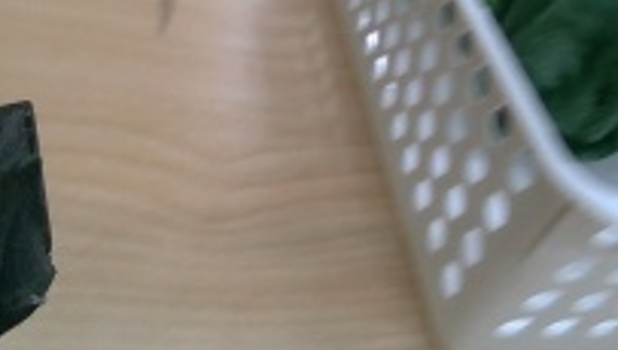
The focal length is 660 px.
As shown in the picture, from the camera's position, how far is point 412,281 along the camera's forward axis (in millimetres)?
215

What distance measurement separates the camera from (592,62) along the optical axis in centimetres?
23.3

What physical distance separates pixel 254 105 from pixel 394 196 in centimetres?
6.3

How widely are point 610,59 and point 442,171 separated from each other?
86 millimetres

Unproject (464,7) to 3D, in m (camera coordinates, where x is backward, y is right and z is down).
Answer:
(-0.176, 0.042, -0.046)

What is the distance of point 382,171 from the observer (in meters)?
0.24

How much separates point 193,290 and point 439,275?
7.2 centimetres

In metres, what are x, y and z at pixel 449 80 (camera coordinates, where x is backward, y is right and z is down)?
(-0.190, 0.040, -0.027)

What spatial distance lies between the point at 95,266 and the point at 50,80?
0.257ft

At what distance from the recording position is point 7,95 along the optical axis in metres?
0.22

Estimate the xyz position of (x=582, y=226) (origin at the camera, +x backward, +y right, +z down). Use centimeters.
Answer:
(-14.1, 5.8, 1.1)

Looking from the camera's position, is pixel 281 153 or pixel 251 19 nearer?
pixel 281 153

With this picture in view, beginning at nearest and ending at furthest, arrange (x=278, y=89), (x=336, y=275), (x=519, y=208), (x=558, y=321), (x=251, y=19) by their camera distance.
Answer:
1. (x=519, y=208)
2. (x=558, y=321)
3. (x=336, y=275)
4. (x=278, y=89)
5. (x=251, y=19)

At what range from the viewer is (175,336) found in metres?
0.18

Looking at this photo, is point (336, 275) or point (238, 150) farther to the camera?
point (238, 150)

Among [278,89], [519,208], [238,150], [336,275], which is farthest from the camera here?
[278,89]

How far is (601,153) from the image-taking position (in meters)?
0.27

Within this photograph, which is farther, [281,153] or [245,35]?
[245,35]

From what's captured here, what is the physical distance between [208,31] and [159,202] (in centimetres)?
9.2

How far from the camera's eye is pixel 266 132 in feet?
0.80

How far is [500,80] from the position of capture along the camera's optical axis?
0.521 feet

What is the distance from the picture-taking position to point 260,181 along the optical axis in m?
0.23

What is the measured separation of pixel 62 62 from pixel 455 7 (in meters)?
0.14
